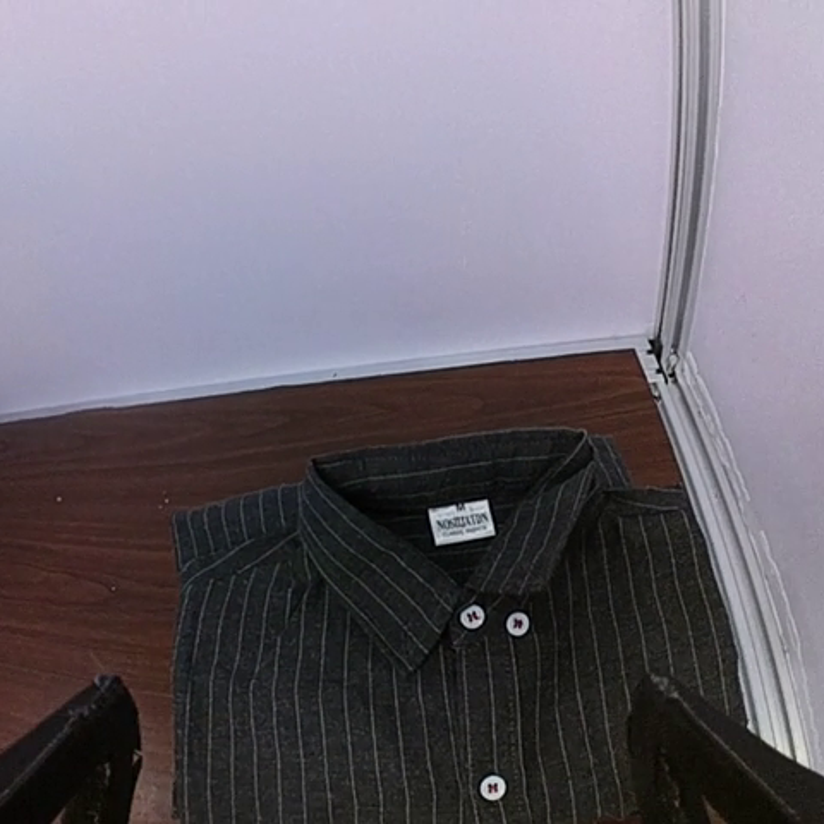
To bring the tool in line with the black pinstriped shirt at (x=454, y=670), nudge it right.
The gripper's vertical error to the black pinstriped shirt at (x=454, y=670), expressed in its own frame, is 5 inches down.
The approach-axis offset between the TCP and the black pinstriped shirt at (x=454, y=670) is 5 inches.
